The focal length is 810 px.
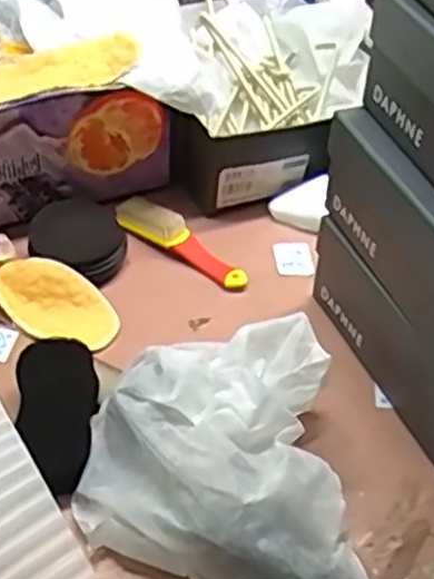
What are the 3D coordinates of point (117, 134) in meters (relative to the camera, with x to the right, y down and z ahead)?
(-0.099, -0.154, 0.811)

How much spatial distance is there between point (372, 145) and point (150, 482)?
312 millimetres

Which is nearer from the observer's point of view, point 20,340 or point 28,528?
point 28,528

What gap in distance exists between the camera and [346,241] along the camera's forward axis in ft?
2.280

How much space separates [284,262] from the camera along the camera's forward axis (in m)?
0.811

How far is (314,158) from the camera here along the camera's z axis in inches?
33.60

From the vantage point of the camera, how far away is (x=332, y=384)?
0.699m

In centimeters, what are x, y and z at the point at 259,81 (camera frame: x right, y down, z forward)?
(5.1, -24.8, 98.3)

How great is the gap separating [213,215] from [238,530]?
0.421 metres

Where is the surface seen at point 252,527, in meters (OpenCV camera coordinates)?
(0.022, 0.150, 0.503)

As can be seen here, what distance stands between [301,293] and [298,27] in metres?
0.373

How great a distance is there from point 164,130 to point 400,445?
393 mm

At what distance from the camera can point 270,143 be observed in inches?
32.79

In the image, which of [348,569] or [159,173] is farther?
[159,173]

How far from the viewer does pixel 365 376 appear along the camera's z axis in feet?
2.350

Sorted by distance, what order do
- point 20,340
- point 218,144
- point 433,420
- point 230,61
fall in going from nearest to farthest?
point 433,420 → point 20,340 → point 218,144 → point 230,61

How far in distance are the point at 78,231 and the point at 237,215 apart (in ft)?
0.550

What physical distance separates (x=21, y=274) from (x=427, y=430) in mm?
388

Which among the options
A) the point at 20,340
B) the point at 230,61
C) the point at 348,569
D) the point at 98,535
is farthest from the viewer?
the point at 230,61

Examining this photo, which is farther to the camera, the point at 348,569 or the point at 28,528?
the point at 348,569

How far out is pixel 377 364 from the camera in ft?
2.245

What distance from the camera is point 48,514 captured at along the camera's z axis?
1.363ft

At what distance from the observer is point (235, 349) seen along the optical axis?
60.4 cm
